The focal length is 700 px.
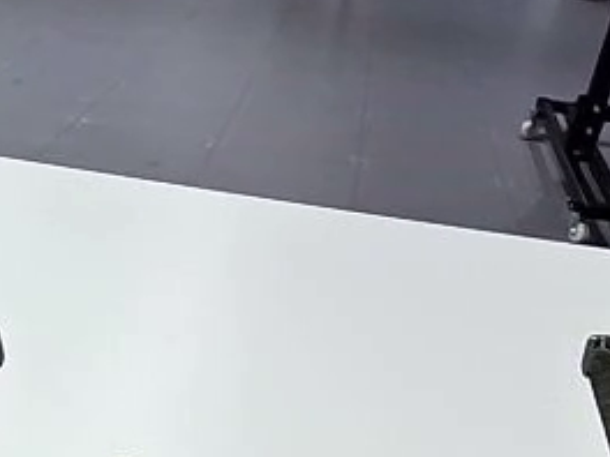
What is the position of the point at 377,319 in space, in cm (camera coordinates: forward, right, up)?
(37.0, 3.9, -4.9)

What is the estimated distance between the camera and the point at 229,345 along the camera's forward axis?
34.0 centimetres

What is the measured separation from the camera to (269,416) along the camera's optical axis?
0.30m

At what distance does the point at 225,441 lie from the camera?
11.18 inches

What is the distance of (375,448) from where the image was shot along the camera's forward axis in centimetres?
28.9

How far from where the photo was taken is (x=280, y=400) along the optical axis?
1.017ft

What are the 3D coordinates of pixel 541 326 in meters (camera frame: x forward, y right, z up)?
(0.380, 0.130, -0.054)

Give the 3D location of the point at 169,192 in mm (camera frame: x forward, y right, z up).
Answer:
(474, -91, 23)

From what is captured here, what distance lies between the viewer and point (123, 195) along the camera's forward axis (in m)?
0.47

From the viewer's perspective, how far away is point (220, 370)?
1.063ft

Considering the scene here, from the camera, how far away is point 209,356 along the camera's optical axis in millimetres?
332

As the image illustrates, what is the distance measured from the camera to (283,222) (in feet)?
1.49
